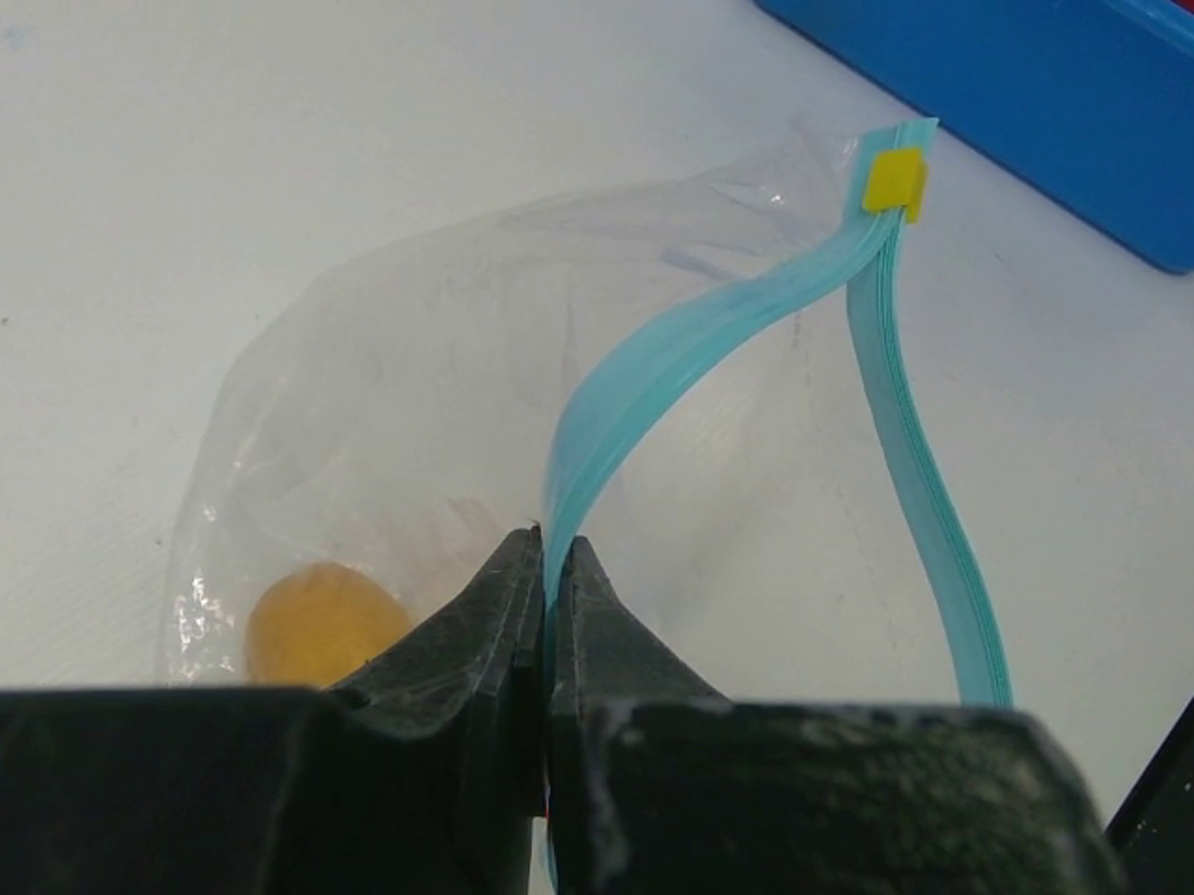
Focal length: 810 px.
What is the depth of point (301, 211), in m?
0.39
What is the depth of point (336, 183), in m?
0.40
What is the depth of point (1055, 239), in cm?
47.3
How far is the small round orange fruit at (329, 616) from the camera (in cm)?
29.5
